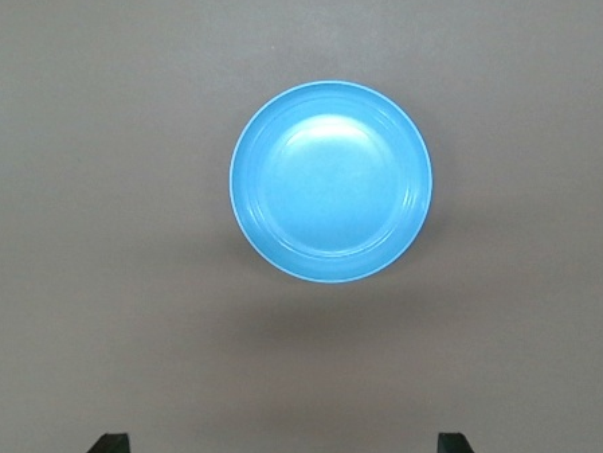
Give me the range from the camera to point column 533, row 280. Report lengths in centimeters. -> 54.1
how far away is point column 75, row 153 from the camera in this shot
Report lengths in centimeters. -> 54.0
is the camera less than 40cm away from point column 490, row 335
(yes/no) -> no
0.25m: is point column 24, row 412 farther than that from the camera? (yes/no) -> yes
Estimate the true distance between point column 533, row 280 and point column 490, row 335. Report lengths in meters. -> 0.075
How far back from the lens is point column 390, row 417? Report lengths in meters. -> 0.578
